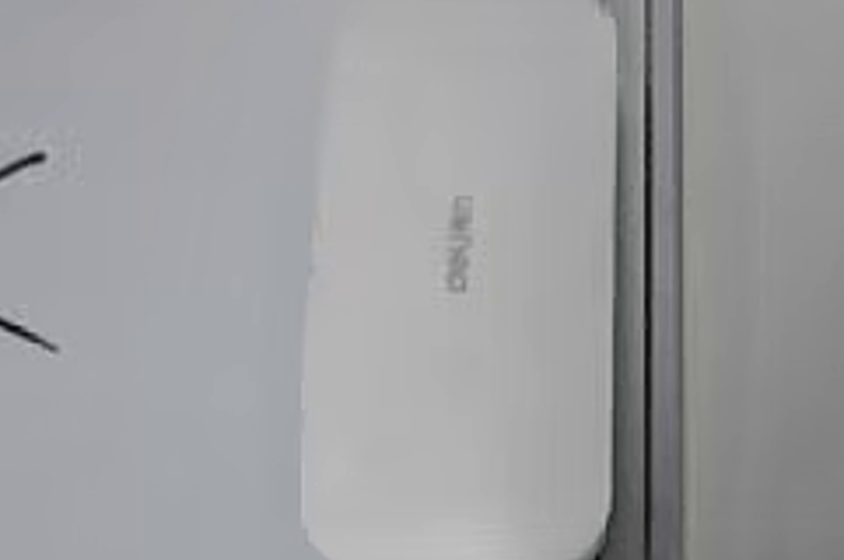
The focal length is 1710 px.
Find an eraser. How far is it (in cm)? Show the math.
Location: (467, 302)
Endpoints: (310, 283), (615, 288)
Apparent span = √((615 - 310)² + (288 - 283)²) = 305 px
Actual span ≈ 6.4 cm
Depth = focal length · actual span / apparent span = 1710 · 6.4 / 305 = 35.9 cm
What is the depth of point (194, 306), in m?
0.37
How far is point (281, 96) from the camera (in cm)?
39.0
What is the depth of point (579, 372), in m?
0.34
